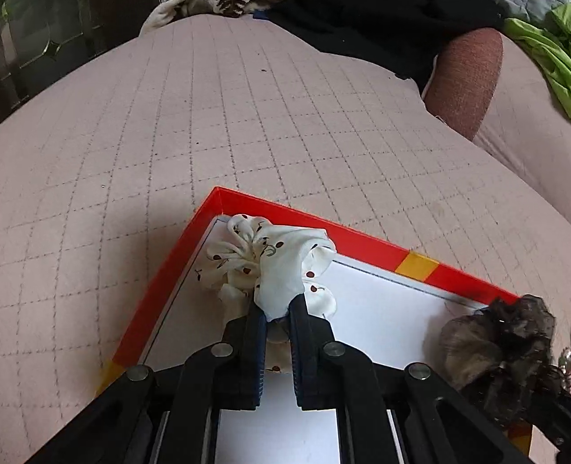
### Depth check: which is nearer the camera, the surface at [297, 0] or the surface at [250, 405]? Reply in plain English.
That would be the surface at [250, 405].

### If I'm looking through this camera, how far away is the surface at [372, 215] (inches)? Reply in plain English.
It's 8.5 inches away.

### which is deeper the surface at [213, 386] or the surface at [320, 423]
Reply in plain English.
The surface at [320, 423] is further away.

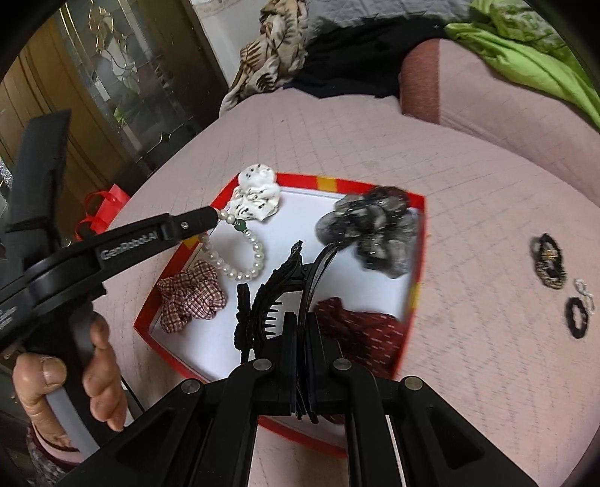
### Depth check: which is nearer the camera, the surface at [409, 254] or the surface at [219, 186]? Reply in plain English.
That would be the surface at [409, 254].

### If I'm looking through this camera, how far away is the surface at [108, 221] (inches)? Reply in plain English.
It's 26.1 inches away.

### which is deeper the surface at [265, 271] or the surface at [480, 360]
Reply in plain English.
The surface at [265, 271] is further away.

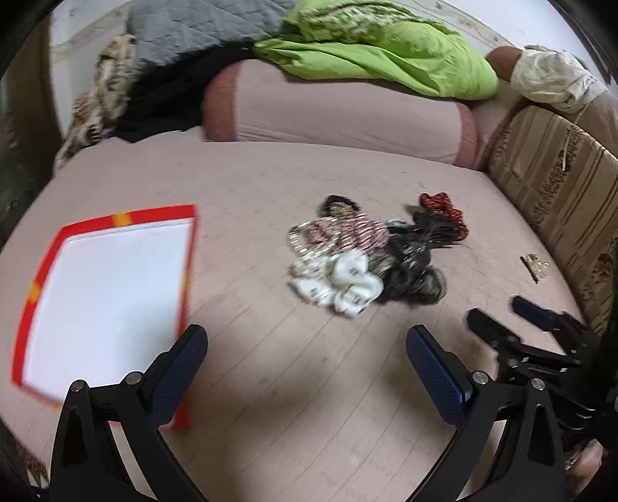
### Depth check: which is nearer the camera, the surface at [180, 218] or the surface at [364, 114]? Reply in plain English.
That would be the surface at [180, 218].

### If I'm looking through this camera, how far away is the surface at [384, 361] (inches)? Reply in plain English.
It's 8.1 inches away.

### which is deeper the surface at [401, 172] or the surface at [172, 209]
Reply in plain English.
The surface at [401, 172] is further away.

